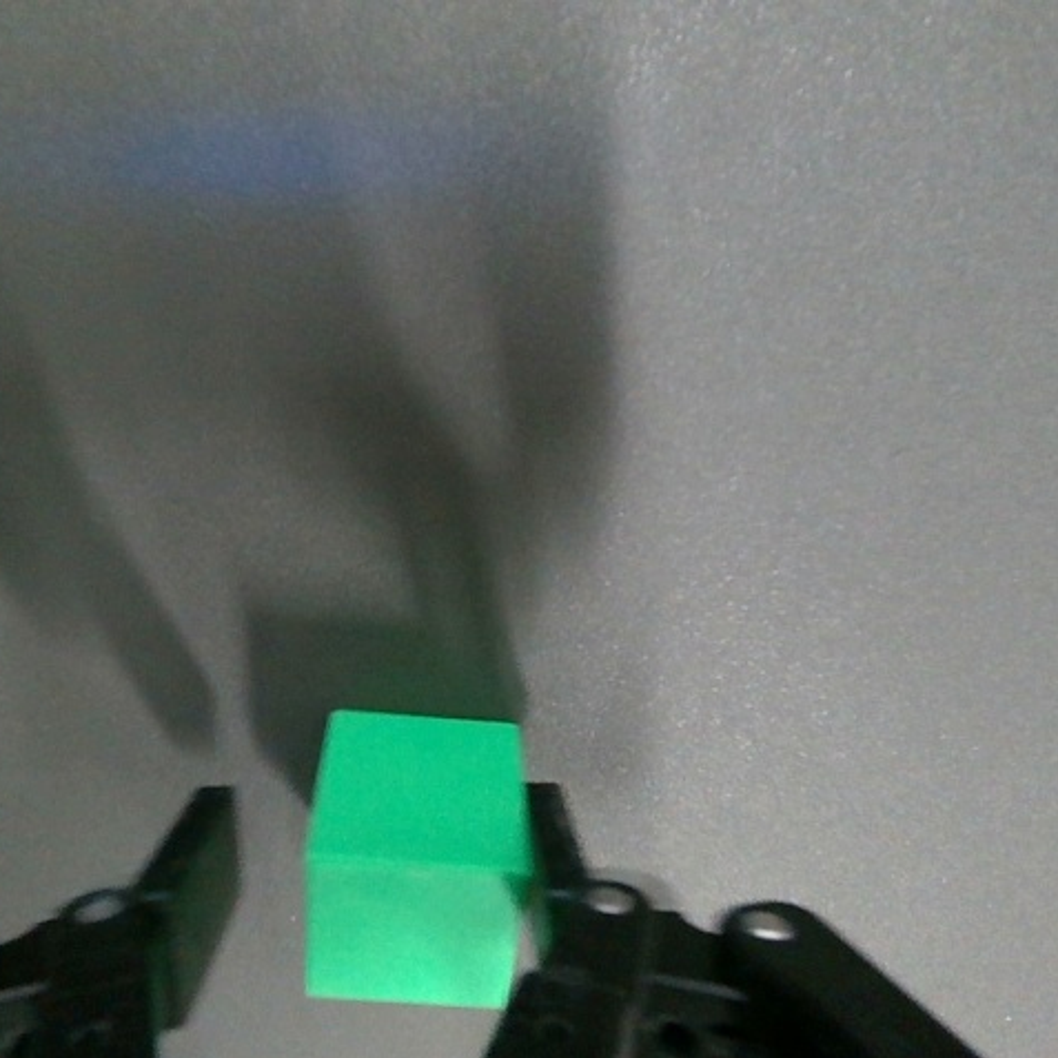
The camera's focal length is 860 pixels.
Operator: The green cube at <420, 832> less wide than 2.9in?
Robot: Yes.
